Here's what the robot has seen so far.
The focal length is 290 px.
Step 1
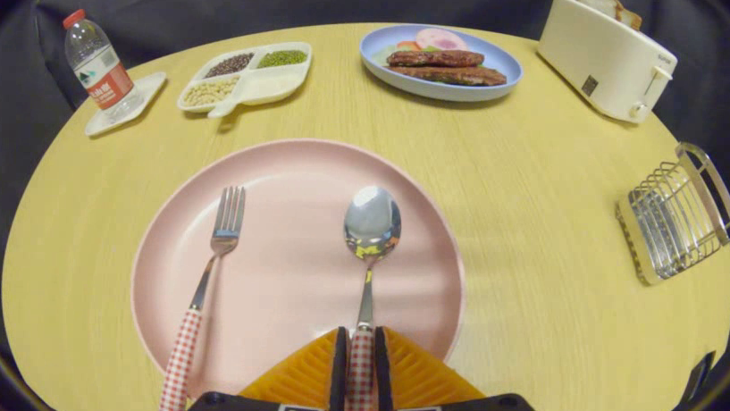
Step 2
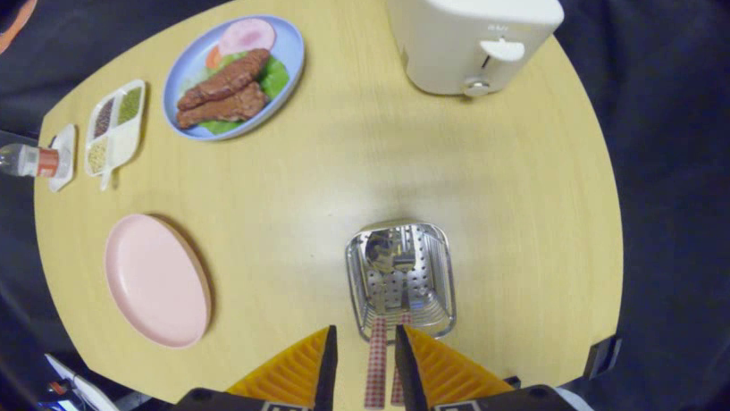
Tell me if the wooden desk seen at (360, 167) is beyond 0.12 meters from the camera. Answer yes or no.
yes

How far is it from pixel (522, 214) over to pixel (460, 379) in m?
0.259 meters

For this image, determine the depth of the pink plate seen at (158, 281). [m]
0.305 meters

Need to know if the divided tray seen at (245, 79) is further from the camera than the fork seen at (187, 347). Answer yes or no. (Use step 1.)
yes

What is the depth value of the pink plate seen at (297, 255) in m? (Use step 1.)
0.172 meters

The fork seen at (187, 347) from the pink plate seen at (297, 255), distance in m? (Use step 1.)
0.094 meters

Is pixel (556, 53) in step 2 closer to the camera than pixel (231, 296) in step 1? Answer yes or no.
no

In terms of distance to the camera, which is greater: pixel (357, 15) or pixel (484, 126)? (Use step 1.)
pixel (357, 15)

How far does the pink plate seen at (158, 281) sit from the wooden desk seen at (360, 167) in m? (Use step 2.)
0.324 meters

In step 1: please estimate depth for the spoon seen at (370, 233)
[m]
0.169 meters

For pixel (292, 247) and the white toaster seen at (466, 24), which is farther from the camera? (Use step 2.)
pixel (292, 247)

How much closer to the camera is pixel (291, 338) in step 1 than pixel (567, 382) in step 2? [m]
0.133 meters

